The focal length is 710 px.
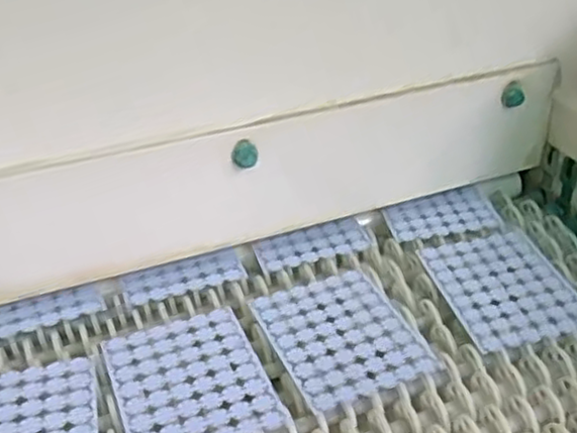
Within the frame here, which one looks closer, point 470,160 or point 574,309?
point 574,309

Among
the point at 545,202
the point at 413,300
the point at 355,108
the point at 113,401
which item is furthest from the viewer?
the point at 545,202

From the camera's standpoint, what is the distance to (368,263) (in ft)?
2.351

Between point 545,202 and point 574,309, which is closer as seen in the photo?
point 574,309

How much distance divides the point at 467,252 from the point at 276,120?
0.231 meters

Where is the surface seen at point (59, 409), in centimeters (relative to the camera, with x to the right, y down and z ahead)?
(-17.8, 15.1, 55.0)

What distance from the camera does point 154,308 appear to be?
67.2cm

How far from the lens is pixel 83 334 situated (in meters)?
0.654

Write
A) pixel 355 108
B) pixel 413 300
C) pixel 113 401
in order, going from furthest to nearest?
1. pixel 355 108
2. pixel 413 300
3. pixel 113 401

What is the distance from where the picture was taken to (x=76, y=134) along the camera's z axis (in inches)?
28.21

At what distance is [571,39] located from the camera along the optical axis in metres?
0.749

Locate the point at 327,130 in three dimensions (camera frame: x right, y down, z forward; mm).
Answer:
(41, -83, 734)

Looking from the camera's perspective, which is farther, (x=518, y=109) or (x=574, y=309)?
(x=518, y=109)

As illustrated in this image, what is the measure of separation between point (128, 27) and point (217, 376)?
33.2cm

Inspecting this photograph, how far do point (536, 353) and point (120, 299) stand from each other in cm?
38.0

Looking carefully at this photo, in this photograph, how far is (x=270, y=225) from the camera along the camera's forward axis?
75.9 cm

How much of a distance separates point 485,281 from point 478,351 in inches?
3.74

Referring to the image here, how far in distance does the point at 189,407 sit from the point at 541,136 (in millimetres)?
493

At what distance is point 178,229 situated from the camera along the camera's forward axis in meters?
0.754

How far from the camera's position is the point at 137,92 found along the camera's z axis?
717 millimetres

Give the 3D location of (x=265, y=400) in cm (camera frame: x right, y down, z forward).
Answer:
(-1.8, 14.4, 54.0)

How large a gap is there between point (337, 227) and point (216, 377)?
0.807ft

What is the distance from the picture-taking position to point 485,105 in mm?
735
